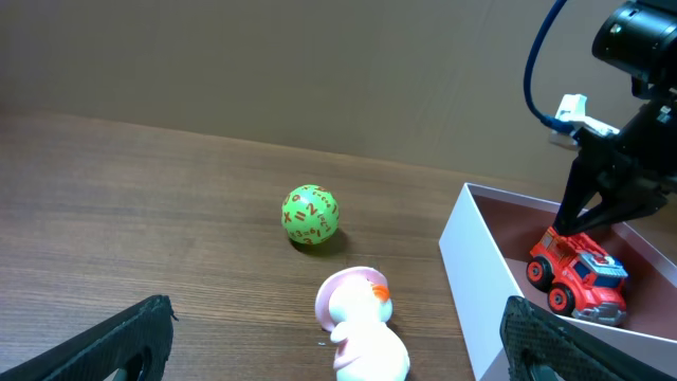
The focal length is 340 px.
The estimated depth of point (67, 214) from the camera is 34.8 cm.
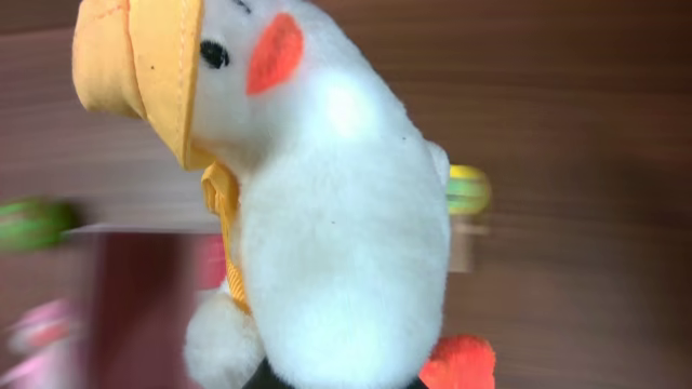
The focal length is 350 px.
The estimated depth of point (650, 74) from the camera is 31.9 cm.
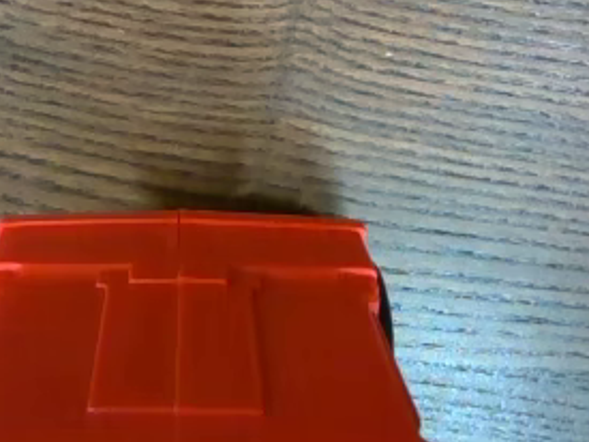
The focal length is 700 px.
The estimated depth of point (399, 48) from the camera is 11.4 cm.
